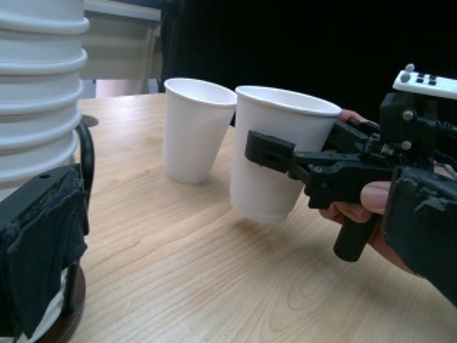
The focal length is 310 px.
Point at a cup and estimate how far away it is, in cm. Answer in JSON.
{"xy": [202, 103], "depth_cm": 32.3}
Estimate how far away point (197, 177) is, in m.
0.386
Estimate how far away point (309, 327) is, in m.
0.240
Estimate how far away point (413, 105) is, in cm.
20.2
